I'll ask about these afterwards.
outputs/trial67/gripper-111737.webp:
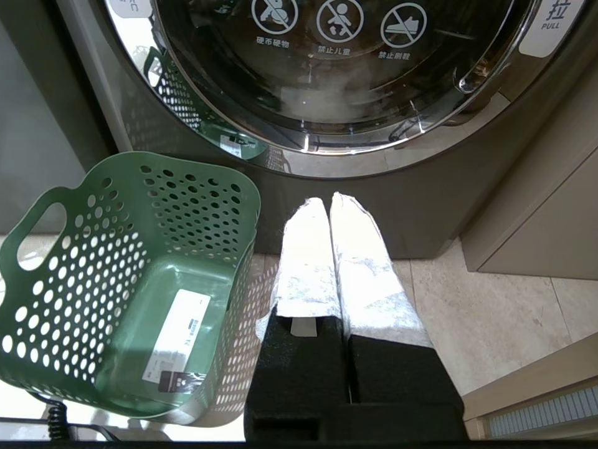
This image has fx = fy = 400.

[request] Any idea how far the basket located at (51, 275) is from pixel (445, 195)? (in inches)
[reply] approx. 24.8 in
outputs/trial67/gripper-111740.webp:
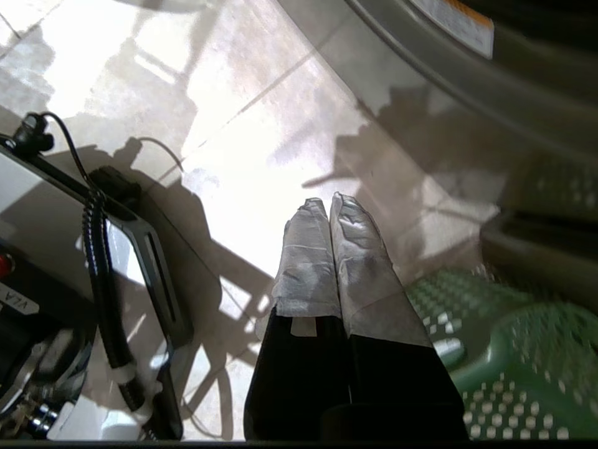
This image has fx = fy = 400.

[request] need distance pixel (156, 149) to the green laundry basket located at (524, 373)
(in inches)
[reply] approx. 27.4 in
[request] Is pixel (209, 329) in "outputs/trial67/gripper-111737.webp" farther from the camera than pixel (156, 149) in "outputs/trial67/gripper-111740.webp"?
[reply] yes
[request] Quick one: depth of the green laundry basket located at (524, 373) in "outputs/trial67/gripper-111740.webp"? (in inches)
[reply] approx. 24.9 in
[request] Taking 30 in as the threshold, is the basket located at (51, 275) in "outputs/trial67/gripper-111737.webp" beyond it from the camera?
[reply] no
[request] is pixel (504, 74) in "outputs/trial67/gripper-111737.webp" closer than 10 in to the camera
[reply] no
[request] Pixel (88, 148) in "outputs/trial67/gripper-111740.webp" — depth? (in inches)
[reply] approx. 26.7 in
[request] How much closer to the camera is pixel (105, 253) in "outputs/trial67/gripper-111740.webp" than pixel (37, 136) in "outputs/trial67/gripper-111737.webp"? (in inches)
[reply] 7.3 in
